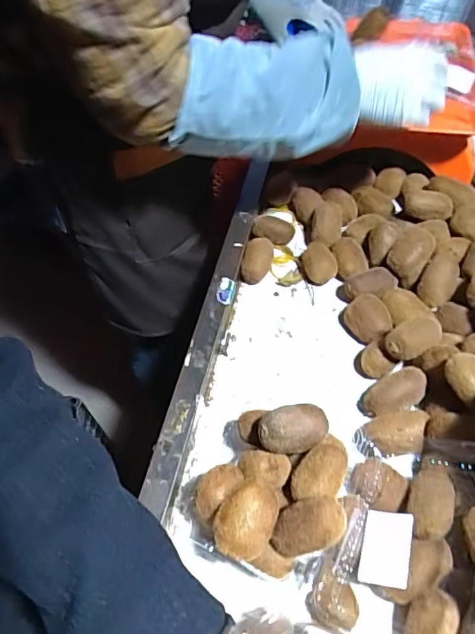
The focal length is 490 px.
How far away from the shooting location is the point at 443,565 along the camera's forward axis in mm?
418

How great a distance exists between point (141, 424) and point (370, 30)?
940mm

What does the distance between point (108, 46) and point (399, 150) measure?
1.389 feet

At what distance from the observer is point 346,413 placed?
54.3cm

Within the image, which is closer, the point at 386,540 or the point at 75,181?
the point at 386,540

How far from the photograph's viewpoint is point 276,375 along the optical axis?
56.7 centimetres

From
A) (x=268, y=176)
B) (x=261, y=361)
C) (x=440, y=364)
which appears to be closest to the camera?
(x=440, y=364)

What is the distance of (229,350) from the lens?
1.947 feet

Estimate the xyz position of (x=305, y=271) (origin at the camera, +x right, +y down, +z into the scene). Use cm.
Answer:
(8.7, -5.8, 63.4)

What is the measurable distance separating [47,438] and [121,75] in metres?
0.299

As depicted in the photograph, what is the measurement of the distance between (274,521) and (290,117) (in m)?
0.389

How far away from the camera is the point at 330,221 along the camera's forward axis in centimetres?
64.9

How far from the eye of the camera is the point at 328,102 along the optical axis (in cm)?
52.8

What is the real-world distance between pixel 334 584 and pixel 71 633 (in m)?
0.226

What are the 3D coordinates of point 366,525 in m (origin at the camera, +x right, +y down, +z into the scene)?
(0.114, 0.184, 0.438)

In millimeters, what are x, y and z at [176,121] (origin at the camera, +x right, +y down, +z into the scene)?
(-56, -180, 456)

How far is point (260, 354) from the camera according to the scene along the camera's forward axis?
1.937 feet

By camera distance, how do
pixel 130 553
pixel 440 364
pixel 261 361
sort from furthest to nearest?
pixel 261 361
pixel 440 364
pixel 130 553

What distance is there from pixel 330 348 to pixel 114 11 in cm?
40.1

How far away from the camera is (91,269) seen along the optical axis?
2.404ft

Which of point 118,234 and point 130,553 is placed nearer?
point 130,553

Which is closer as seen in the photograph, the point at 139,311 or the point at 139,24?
the point at 139,24

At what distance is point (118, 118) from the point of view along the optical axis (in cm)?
44.6
